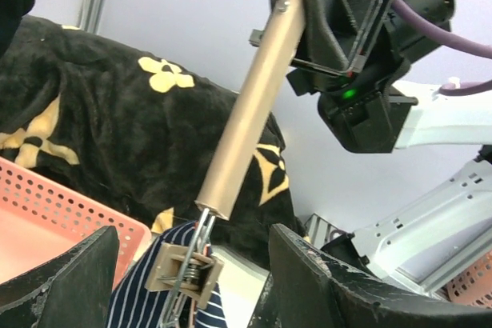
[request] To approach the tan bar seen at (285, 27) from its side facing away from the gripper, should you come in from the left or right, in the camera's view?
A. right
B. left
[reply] A. right
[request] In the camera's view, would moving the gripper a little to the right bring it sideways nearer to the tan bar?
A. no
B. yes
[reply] B. yes
